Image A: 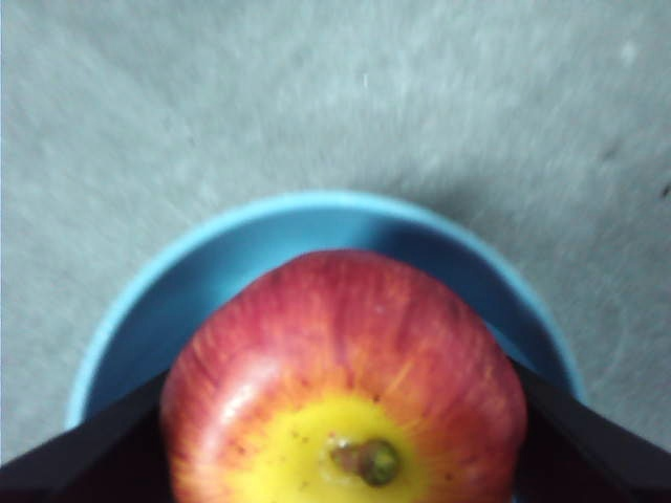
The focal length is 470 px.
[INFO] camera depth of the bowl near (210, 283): 132 millimetres.
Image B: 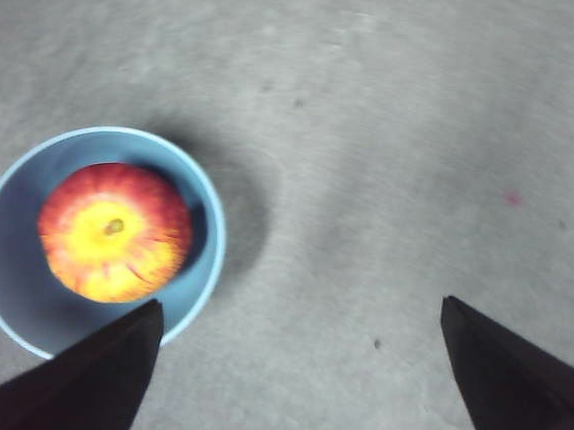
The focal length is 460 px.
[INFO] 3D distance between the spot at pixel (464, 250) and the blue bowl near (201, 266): 168 millimetres.
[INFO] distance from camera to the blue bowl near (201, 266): 262 millimetres.
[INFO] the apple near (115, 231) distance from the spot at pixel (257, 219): 94 millimetres.
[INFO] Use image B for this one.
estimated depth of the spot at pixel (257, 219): 295 millimetres.
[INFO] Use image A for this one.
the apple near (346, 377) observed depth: 71 millimetres.
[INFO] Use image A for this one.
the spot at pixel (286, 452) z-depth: 72 millimetres.
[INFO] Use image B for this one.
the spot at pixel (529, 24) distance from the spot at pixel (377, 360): 262 millimetres.
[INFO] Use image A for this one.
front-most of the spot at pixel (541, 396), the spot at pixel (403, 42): The spot at pixel (541, 396).
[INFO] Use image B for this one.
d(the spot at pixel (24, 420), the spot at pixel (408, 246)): 253 millimetres.
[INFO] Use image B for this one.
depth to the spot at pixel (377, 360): 285 millimetres.
